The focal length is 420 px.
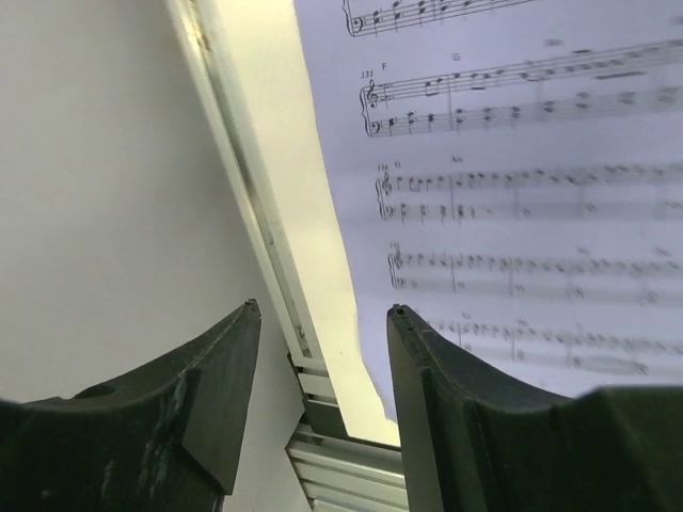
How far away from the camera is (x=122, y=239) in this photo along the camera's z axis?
0.710ft

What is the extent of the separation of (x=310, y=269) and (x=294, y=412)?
0.173 meters

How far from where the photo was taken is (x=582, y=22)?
14.5 cm

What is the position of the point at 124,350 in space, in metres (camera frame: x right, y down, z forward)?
(-0.116, 0.047, 0.219)

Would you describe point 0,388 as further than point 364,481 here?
No

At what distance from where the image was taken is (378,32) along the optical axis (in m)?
0.173

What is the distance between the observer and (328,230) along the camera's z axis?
23.6 centimetres

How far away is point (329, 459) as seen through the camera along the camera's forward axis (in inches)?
14.08

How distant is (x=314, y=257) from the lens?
0.823 feet

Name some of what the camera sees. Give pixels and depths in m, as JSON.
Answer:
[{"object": "page", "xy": [512, 192], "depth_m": 0.184}, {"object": "metal rail", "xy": [311, 364], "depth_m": 0.326}]

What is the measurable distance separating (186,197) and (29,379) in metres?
0.123

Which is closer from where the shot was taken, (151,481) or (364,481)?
(151,481)

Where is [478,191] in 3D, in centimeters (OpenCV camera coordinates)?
(6.1, -3.2, 19.0)

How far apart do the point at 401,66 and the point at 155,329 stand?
7.43 inches

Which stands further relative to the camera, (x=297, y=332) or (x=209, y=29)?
(x=297, y=332)

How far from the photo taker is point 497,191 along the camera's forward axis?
18.7cm

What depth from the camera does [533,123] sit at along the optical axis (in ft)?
0.547

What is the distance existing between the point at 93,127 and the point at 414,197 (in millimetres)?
160
